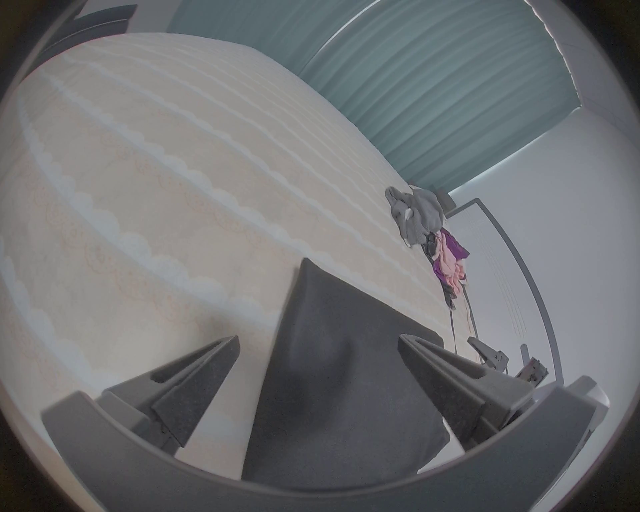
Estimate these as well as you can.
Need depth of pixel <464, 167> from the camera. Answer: approx. 119.9 cm
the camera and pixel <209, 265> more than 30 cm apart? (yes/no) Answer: no
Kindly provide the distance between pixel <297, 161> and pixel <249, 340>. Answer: approx. 23.8 cm
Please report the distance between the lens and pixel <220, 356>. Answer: approx. 7.0 cm
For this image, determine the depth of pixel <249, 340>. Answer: approx. 10.2 cm
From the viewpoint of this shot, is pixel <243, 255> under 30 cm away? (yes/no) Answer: yes
